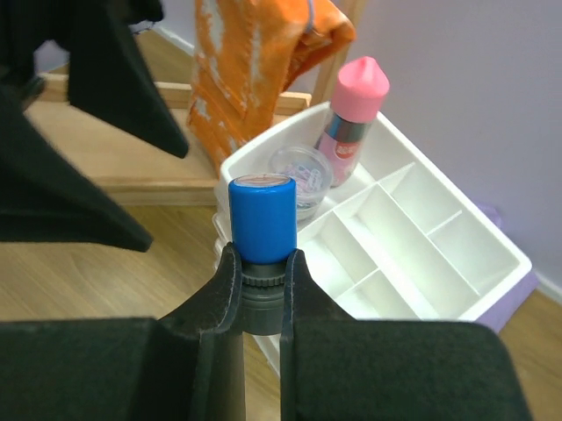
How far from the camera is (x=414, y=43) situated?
1.702ft

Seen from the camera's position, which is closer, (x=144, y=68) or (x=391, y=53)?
(x=144, y=68)

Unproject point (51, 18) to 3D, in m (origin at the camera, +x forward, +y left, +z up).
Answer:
(0.160, 0.109, 0.091)

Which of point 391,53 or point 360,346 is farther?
point 391,53

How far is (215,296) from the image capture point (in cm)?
9.4

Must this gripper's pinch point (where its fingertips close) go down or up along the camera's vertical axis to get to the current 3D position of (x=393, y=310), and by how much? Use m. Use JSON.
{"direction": "down", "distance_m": 0.060}

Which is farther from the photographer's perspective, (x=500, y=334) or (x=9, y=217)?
(x=500, y=334)

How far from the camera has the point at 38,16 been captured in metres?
0.148

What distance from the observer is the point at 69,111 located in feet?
2.022

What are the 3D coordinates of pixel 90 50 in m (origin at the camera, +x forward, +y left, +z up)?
(0.180, 0.102, 0.086)

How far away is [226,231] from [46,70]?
576 mm

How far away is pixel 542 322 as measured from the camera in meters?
0.563

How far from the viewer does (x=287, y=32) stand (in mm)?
311

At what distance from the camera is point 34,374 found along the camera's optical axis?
3.1 cm

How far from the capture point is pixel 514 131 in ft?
1.658

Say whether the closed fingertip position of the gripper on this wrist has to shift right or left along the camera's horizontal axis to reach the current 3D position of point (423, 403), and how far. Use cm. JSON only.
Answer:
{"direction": "right", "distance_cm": 1.8}

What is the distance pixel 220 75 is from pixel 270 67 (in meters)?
0.128

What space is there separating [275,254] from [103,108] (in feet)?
0.495

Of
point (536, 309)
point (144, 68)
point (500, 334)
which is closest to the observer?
point (144, 68)

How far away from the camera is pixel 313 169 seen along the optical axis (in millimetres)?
321

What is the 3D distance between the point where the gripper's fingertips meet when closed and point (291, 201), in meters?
0.030

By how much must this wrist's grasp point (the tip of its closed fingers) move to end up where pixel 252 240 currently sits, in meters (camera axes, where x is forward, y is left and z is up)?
(-0.016, 0.006, 0.009)

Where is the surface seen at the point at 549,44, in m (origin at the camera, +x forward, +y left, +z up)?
(0.423, -0.330, 0.209)

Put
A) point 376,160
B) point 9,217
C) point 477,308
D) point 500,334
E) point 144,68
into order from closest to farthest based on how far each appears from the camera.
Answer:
1. point 9,217
2. point 144,68
3. point 477,308
4. point 376,160
5. point 500,334

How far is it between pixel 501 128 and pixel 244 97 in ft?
1.278

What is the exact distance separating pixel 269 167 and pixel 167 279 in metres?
0.267

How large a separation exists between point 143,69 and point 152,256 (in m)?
0.361
